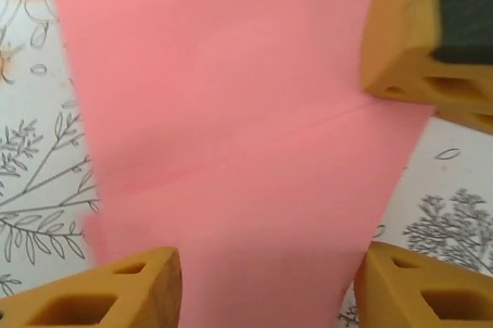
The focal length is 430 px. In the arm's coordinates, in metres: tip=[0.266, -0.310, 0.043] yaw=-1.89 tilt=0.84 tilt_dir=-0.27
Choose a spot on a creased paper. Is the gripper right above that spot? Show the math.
Creased paper: at (220, 63)
Where the gripper would land: (274, 269)
Offset right in the image ≈ -0.016 m
Offset up in the image ≈ 0.063 m
Image right, in the arm's axes = (cos(yaw), sin(yaw)) = (cos(-1.89), sin(-1.89)) = (-0.314, -0.949)
Image up, in the arm's axes = (-sin(yaw), cos(yaw)) = (0.949, -0.314)
Move = offset right × image right + offset up × image up = -0.016 × (-0.314, -0.949) + 0.063 × (0.949, -0.314) = (0.065, -0.005) m
Target = tip + move = (0.266, -0.310) + (0.065, -0.005) = (0.331, -0.315) m
Distance to move = √(0.065² + (-0.005)²) = 0.065 m
Lined up (within 0.02 m)? 0.065 ≥ 0.02, so no
